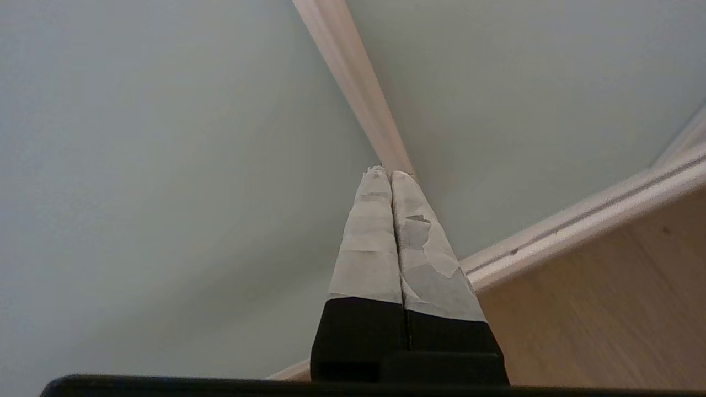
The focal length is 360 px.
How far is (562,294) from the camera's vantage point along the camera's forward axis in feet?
2.40

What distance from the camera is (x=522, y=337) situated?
0.71 m

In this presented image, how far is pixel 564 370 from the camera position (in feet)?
2.20

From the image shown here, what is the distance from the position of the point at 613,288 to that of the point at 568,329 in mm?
117

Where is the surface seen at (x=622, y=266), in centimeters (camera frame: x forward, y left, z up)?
(68.5, -52.2, -13.0)

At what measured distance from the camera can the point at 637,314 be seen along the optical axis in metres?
0.66

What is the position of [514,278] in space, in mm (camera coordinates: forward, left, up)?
(752, -339, -168)

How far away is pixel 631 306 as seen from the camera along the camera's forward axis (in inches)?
26.44

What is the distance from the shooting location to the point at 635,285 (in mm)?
670

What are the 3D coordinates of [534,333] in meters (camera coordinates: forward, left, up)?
(0.713, -0.364, -0.270)

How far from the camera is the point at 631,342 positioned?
649 millimetres

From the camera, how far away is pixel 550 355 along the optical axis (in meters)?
0.69

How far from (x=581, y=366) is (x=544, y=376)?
72mm

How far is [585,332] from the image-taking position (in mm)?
689

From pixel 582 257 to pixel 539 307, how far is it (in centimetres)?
13.8
